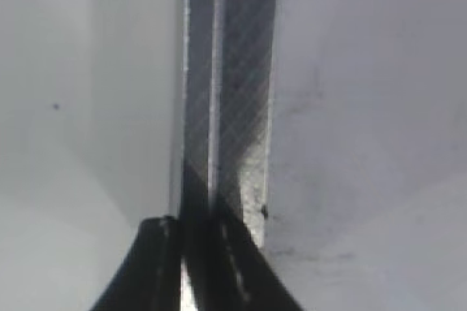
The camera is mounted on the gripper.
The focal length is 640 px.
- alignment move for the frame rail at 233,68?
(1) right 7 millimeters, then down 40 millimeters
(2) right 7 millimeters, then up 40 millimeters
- 2
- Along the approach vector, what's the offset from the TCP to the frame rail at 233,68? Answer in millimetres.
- 9 millimeters.
